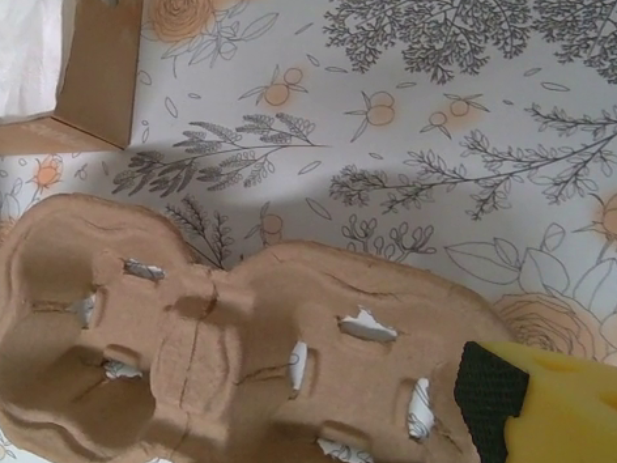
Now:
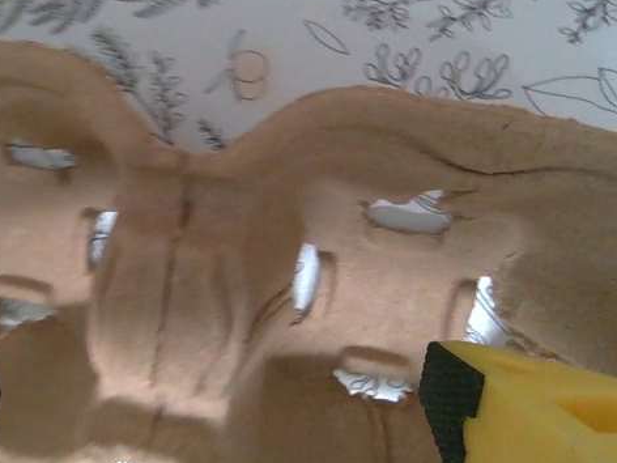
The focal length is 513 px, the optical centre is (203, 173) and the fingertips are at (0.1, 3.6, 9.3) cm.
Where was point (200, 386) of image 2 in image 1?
[207, 408]
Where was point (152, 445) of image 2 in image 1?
[178, 448]
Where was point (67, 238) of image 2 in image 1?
[153, 324]
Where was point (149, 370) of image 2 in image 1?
[179, 395]
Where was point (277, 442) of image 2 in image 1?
out of view
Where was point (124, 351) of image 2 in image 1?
[167, 381]
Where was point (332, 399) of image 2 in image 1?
[310, 455]
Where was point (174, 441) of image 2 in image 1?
[192, 448]
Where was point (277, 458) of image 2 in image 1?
out of view
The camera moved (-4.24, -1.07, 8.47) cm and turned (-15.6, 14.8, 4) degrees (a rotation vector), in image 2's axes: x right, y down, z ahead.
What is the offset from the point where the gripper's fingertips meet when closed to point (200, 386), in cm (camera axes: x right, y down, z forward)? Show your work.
Same point in image 1: (207, 408)
Lens distortion: small
Corrected for the turn = (207, 408) rotated by (15.6, -14.8, -4) degrees = (87, 262)
Shift in y = 262 − 386 = -124 px
Pixels from centre = 262 − 173 = 89 px
Depth = (focal length × move down − pixels from centre × move ahead) / shift = (513 × (-1.07) − 89 × 8.47) / (-124) = (-548.91 − 753.83) / (-124) = -1302.74 / (-124) = 10.5 cm
Right of the camera = (x − centre x) × depth / focal length = (200 − 203) × 10.5 / 513 = -0.1 cm
Down from the camera = (y − centre y) × depth / focal length = (386 − 173) × 10.5 / 513 = 4.4 cm
Offset = (right, down, depth) − fingertips = (-0.1, 4.4, 10.5) − (0.1, 3.6, 9.3) = (-0.2, 0.8, 1.2) cm
Between the fingers? maybe
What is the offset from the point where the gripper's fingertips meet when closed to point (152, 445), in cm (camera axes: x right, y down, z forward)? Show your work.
Same point in image 1: (178, 448)
Lens distortion: small
Corrected for the turn = (178, 448) rotated by (15.6, -14.8, -4) degrees = (63, 300)
Shift in y = 300 − 445 = -145 px
Pixels from centre = 300 − 173 = 127 px
Depth = (focal length × move down − pixels from centre × move ahead) / shift = (513 × (-1.07) − 127 × 8.47) / (-145) = (-548.91 − 1075.69) / (-145) = -1624.6 / (-145) = 11.2 cm
Right of the camera = (x − centre x) × depth / focal length = (152 − 203) × 11.2 / 513 = -1.1 cm
Down from the camera = (y − centre y) × depth / focal length = (445 − 173) × 11.2 / 513 = 5.9 cm
Offset = (right, down, depth) − fingertips = (-1.1, 5.9, 11.2) − (0.1, 3.6, 9.3) = (-1.2, 2.3, 1.9) cm
Between the fingers? no
